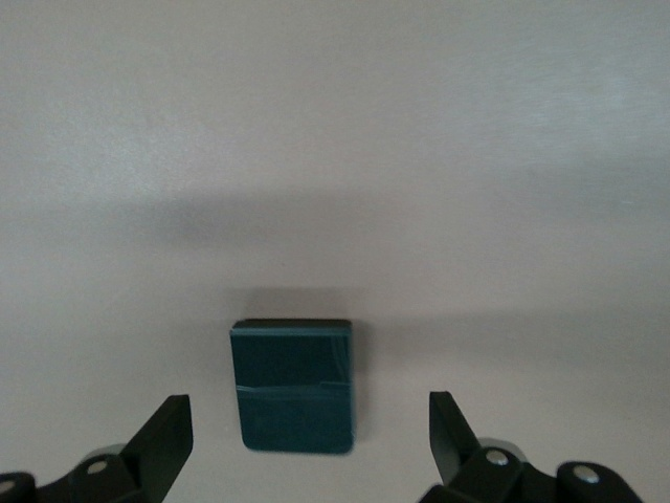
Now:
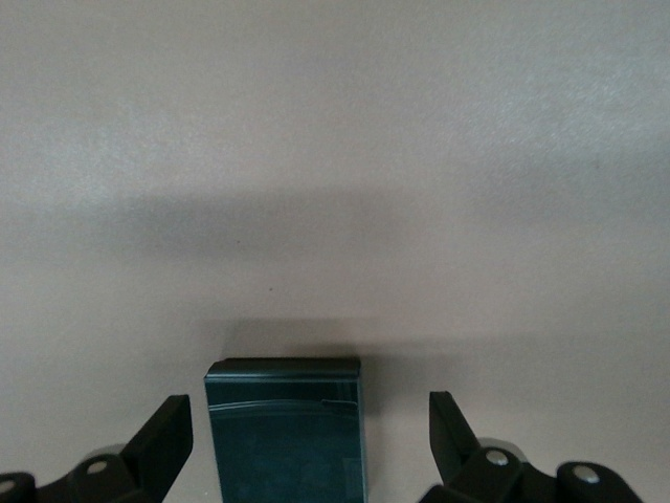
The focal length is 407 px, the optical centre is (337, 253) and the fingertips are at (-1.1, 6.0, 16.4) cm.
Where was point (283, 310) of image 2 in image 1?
[293, 281]
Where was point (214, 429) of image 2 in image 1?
[236, 374]
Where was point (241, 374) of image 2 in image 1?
[258, 329]
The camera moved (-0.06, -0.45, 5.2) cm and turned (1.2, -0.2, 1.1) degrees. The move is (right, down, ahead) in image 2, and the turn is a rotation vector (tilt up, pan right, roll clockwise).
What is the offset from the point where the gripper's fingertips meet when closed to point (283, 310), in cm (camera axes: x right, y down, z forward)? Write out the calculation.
Same point in image 1: (293, 281)
Lens distortion: small
With the camera's turn undone = (293, 281) rotated by (-1.2, 0.2, -1.1) degrees = (295, 290)
Disparity in y = 290 - 310 = -20 px
Pixels from centre = 290 - 253 = 37 px
Depth = (focal length * move down - pixels from centre * move ahead) / disparity = (407 * (-0.45) - 37 * 5.2) / (-20) = (-183.15 - 192.4) / (-20) = -375.55 / (-20) = 18.8 cm
Right of the camera = (x - centre x) * depth / focal length = (283 - 337) * 18.8 / 407 = -2.5 cm
Down from the camera = (y - centre y) * depth / focal length = (310 - 253) * 18.8 / 407 = 2.6 cm
Offset = (right, down, depth) - fingertips = (-2.5, 2.6, 18.8) - (-1.1, 6.0, 16.4) = (-1.4, -3.4, 2.4) cm
Between the fingers? no
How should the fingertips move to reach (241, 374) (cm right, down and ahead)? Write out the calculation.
Same point in image 1: (258, 329)
Lens distortion: small
With the camera's turn undone = (258, 329) rotated by (-1.2, 0.2, -1.1) degrees = (261, 339)
Disparity in y = 339 - 374 = -35 px
Pixels from centre = 339 - 253 = 86 px
Depth = (focal length * move down - pixels from centre * move ahead) / disparity = (407 * (-0.45) - 86 * 5.2) / (-35) = (-183.15 - 447.2) / (-35) = -630.35 / (-35) = 18.0 cm
Right of the camera = (x - centre x) * depth / focal length = (241 - 337) * 18.0 / 407 = -4.2 cm
Down from the camera = (y - centre y) * depth / focal length = (374 - 253) * 18.0 / 407 = 5.4 cm
Offset = (right, down, depth) - fingertips = (-4.2, 5.4, 18.0) - (-1.1, 6.0, 16.4) = (-3.1, -0.6, 1.6) cm
Between the fingers? no
